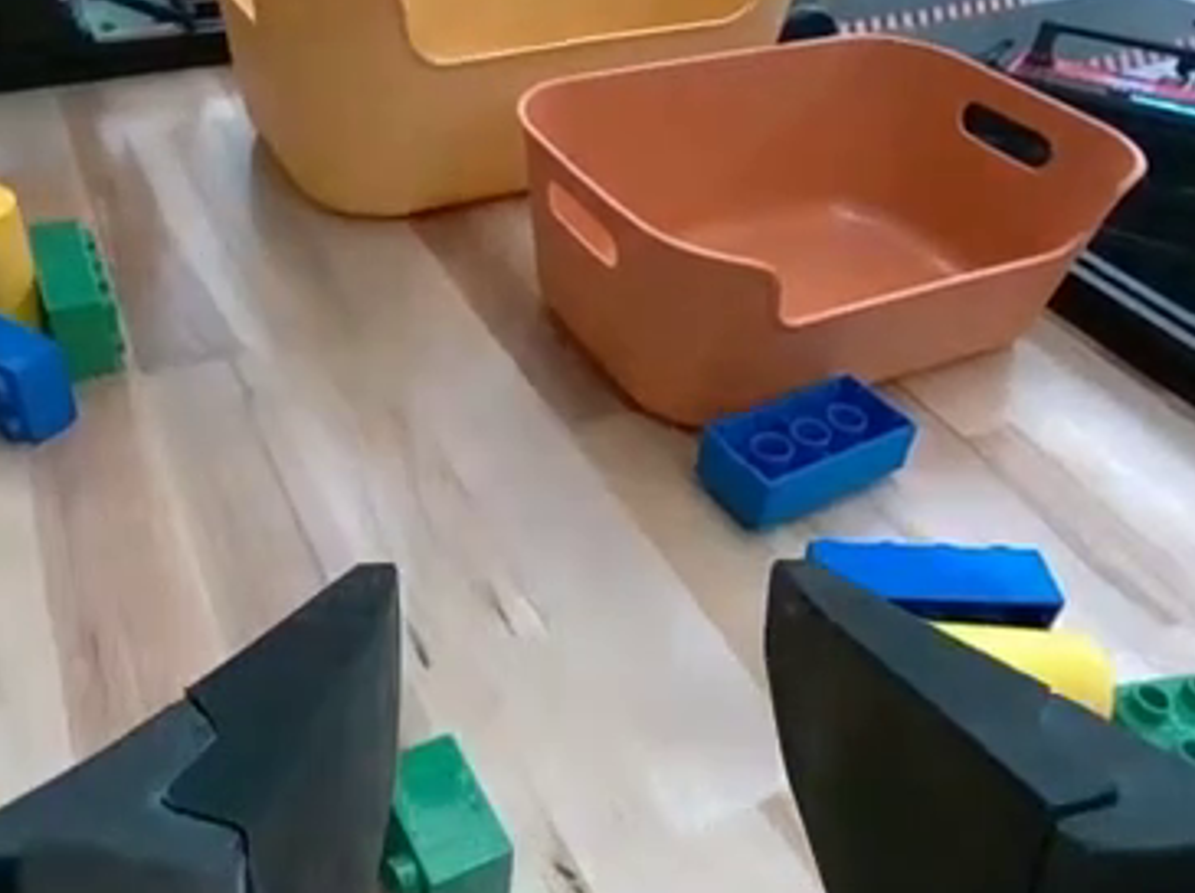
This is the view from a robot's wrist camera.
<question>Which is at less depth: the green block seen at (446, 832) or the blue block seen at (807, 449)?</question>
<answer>green block</answer>
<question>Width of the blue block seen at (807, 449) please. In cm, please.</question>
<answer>3.9</answer>
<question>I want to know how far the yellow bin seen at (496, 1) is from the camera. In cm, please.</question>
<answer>60.6</answer>
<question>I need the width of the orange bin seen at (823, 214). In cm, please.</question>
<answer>21.2</answer>
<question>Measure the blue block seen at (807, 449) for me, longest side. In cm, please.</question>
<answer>7.0</answer>
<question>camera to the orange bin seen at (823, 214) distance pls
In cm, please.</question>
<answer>48.7</answer>
